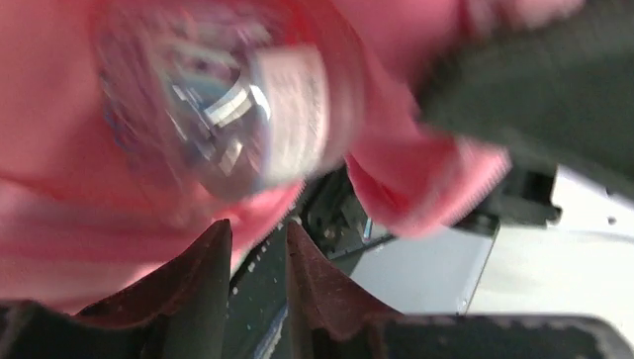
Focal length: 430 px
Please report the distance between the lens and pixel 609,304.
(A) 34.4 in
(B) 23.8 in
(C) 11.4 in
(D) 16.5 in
(A) 34.4 in

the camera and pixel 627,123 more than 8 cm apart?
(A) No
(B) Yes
(A) No

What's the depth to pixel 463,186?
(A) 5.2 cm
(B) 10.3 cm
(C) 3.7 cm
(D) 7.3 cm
(B) 10.3 cm

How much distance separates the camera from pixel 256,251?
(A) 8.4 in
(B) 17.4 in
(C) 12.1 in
(C) 12.1 in

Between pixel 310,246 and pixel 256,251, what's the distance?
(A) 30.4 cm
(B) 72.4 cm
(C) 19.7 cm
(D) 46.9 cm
(C) 19.7 cm

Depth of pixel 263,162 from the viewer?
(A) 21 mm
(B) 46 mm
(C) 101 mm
(C) 101 mm

